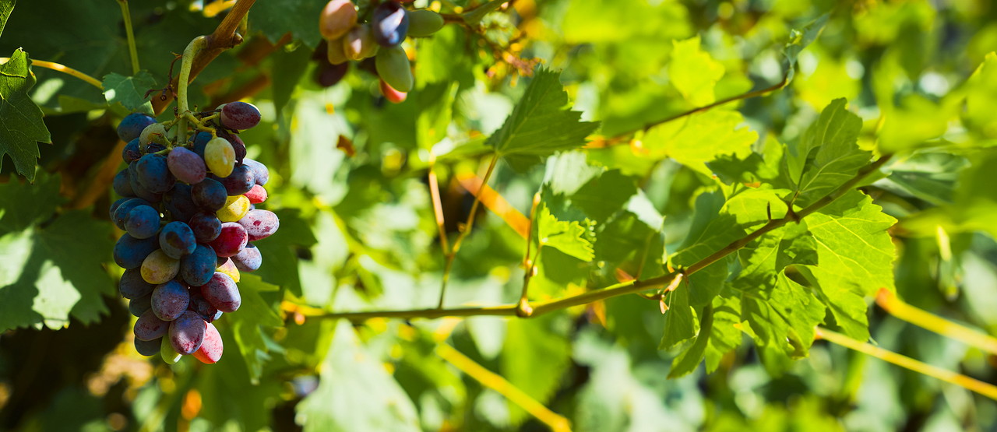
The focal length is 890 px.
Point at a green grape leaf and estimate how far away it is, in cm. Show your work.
Pixel: (850, 257)
Edges: (853, 191), (853, 336)
Size in the image = 336 − 191 = 145 px
Physical size ≈ 10.4 cm
Distance from the camera = focal length × physical size / size in the image = 890 × 10.4 / 145 = 63.8 cm
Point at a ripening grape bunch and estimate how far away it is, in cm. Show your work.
Pixel: (187, 227)
Edges: (173, 363), (199, 114)
Size in the image = √((199 − 173)² + (363 − 114)²) = 250 px
Physical size ≈ 15.3 cm
Distance from the camera = focal length × physical size / size in the image = 890 × 15.3 / 250 = 54.5 cm
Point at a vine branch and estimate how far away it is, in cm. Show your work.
Pixel: (623, 286)
Edges: (324, 317), (890, 154)
Size in the image = √((890 − 324)² + (317 − 154)²) = 589 px
Physical size ≈ 43.6 cm
Distance from the camera = focal length × physical size / size in the image = 890 × 43.6 / 589 = 65.9 cm
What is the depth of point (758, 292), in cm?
64.5
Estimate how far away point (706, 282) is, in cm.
63.7
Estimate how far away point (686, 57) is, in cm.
86.9
